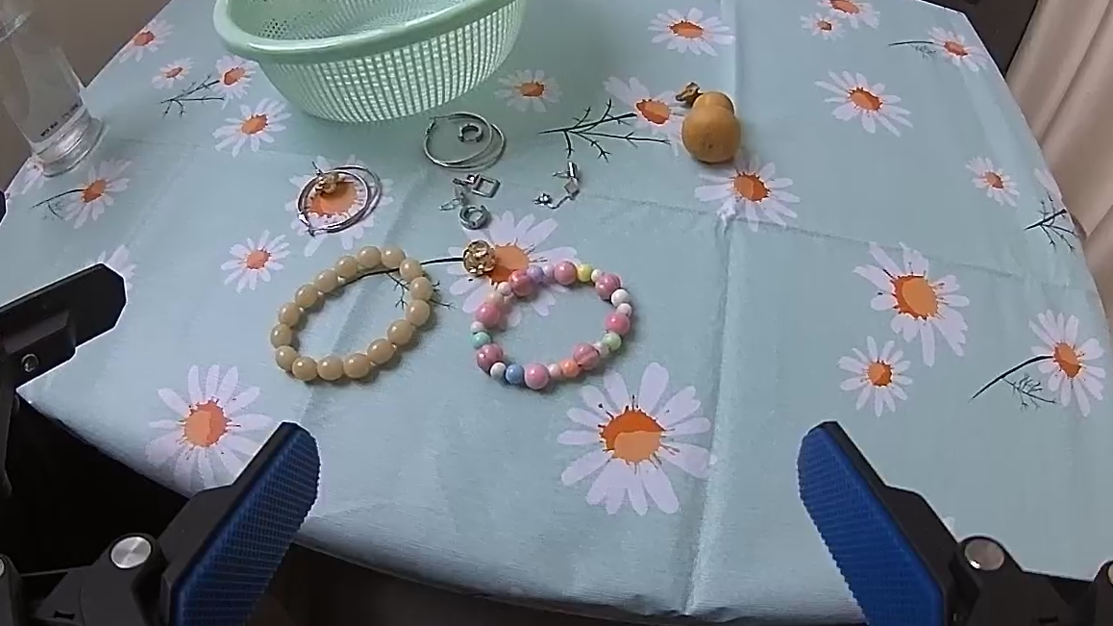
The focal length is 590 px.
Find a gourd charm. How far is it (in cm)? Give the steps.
Position in the image: (711, 130)
Edges: (681, 126), (739, 121)
Size in the image = √((739 − 681)² + (126 − 121)²) = 58 px
Physical size ≈ 3.0 cm
Depth = focal length × physical size ÷ size in the image = 590 × 3.0 ÷ 58 = 30.5 cm
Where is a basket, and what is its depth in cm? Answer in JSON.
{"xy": [380, 12], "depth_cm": 40.8}
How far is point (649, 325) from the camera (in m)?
0.251
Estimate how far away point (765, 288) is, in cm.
25.9
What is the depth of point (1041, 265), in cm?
25.9
